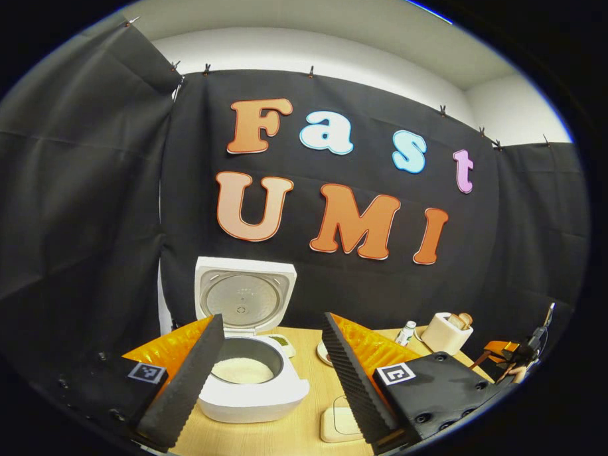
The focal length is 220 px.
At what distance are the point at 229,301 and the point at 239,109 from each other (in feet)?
2.968

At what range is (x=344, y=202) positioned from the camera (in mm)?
854

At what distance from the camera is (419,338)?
30.73 inches

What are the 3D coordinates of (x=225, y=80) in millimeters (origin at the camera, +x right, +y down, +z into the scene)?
(-355, -854, 772)

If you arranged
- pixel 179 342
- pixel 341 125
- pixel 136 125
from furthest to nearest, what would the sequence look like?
1. pixel 341 125
2. pixel 136 125
3. pixel 179 342

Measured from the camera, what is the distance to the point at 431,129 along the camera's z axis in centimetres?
82.8

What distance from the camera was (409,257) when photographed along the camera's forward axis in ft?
2.929

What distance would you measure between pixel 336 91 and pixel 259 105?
0.377 metres

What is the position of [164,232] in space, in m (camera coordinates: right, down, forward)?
(-0.657, 0.023, 0.850)

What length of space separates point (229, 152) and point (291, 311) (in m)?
0.859

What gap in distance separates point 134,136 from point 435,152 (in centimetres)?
131.9

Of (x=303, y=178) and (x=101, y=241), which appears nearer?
(x=101, y=241)

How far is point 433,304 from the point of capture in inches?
36.61

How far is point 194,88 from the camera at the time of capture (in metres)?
0.752

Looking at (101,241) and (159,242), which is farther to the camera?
(159,242)

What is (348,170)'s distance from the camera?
848mm

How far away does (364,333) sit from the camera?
11.6cm

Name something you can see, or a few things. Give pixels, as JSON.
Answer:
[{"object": "white rice cooker", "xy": [253, 395]}]
